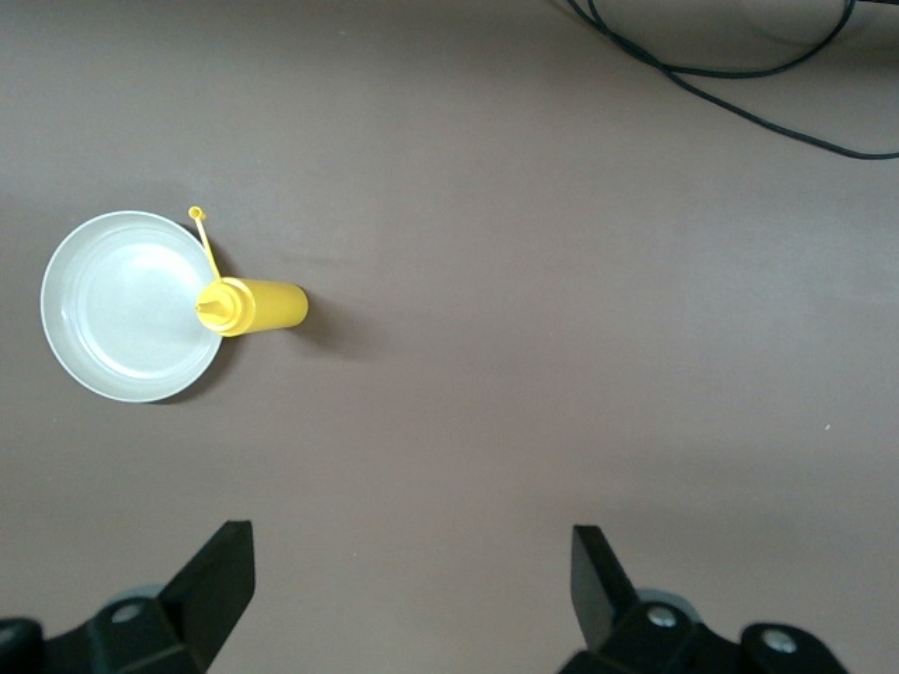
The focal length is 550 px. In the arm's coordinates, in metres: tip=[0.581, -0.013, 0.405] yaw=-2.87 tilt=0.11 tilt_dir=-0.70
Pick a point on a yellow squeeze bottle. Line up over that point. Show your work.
Yellow squeeze bottle: at (232, 308)
Spot straight below the gripper: (462, 385)
Gap right in the picture ≈ -0.174 m
Gap up in the picture ≈ 0.079 m
Picture right, in the arm's axes = (cos(yaw), sin(yaw)) = (cos(-2.87), sin(-2.87)) = (-0.963, -0.268)
Picture up, in the arm's axes = (-sin(yaw), cos(yaw)) = (0.268, -0.963)
Move = gap right * picture right + gap up * picture up = -0.174 * (-0.963, -0.268) + 0.079 * (0.268, -0.963) = (0.189, -0.029) m
New position = tip + move = (0.581, -0.013) + (0.189, -0.029) = (0.770, -0.042) m
Distance to move = sqrt(0.189^2 + (-0.029)^2) = 0.191 m
Lined up before the move (within 0.02 m)? 0.191 >= 0.02, so no
